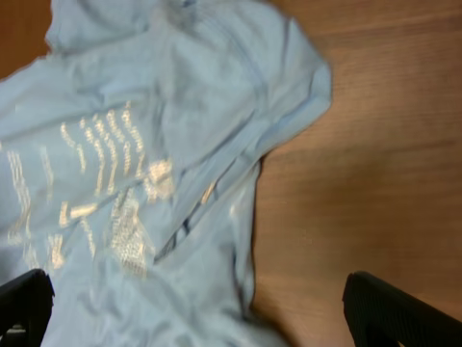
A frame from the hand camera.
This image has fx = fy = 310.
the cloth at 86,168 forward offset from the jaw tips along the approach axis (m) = 0.28
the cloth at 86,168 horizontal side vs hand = left
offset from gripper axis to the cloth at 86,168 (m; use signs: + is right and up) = [-0.14, -0.08]
